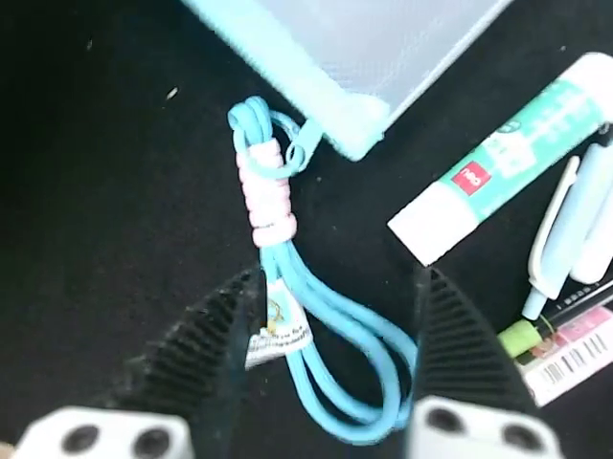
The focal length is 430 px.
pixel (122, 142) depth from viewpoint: 14.5 centimetres.
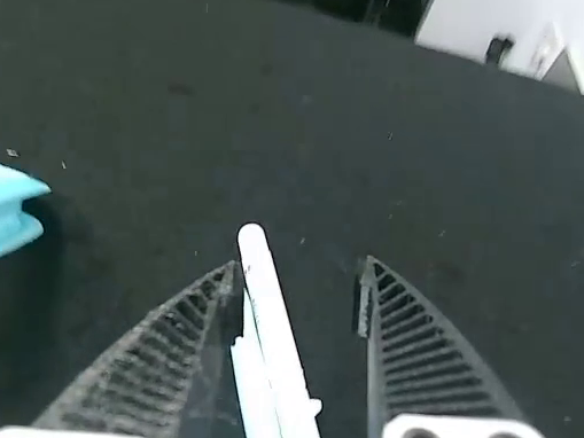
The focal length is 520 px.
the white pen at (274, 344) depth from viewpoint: 13.3 centimetres.
